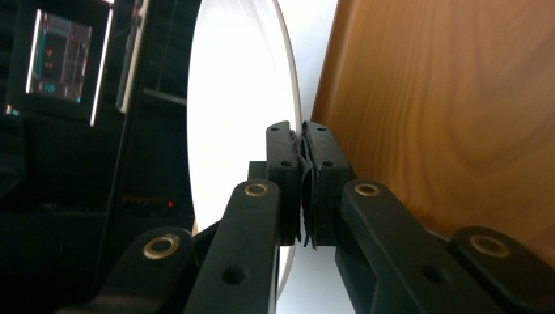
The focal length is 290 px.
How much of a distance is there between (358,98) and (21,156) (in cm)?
184.0

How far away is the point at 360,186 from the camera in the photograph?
7.9 centimetres

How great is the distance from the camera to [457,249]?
6.0 cm

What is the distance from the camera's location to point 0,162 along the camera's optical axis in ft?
4.649

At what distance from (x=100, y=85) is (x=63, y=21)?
0.944ft

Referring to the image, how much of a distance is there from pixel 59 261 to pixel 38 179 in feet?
1.423

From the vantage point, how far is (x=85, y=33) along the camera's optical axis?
49.86 inches

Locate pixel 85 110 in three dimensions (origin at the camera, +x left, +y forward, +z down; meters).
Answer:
(0.922, 1.354, -0.225)

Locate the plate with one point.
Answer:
[238,131]

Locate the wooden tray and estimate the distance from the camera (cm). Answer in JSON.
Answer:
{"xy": [445, 118], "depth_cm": 16.1}

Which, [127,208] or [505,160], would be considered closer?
[505,160]

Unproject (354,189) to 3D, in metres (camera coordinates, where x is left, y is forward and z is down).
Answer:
(-0.021, 0.077, 0.009)

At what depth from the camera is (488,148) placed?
0.461 feet

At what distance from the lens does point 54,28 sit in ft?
3.960

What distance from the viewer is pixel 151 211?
74.26 inches

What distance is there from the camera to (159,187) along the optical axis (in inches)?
73.53

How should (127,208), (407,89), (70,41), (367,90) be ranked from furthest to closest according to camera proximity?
(127,208) → (70,41) → (367,90) → (407,89)

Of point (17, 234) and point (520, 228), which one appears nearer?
point (520, 228)

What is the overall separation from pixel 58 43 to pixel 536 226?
1624 mm
